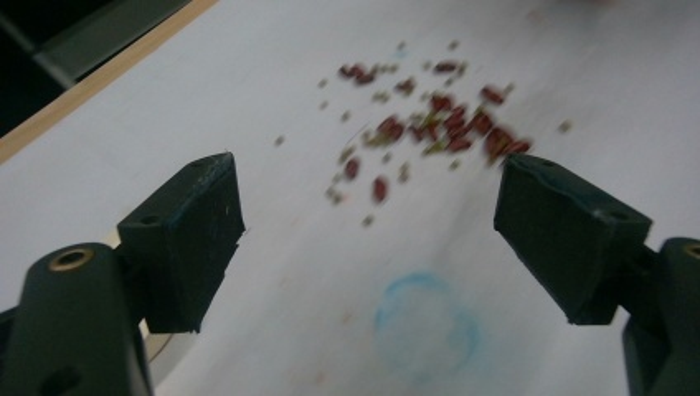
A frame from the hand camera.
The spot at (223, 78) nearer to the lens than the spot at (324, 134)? no
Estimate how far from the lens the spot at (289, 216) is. 220 millimetres
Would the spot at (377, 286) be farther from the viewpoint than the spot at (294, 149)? no
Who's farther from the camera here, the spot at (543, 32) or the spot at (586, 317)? the spot at (543, 32)
